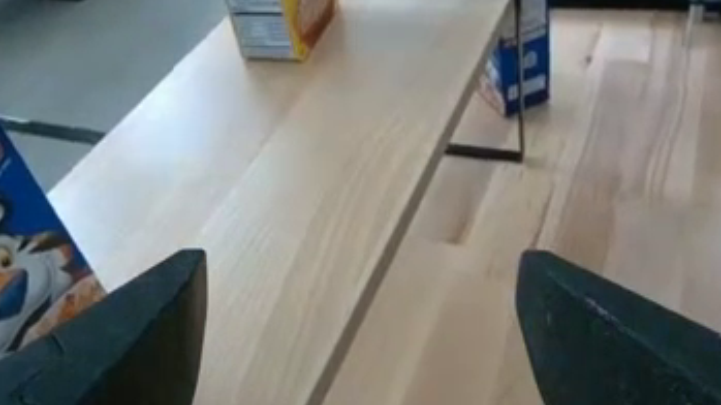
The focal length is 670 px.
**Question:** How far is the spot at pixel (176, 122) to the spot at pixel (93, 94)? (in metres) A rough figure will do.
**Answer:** 2.31

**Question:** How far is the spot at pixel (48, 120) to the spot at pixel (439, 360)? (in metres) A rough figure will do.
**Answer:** 2.35

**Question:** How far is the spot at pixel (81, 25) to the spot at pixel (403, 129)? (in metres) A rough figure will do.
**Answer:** 3.01

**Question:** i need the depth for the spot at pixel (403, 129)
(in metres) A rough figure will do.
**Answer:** 0.34

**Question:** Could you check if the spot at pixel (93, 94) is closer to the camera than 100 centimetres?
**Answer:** No.

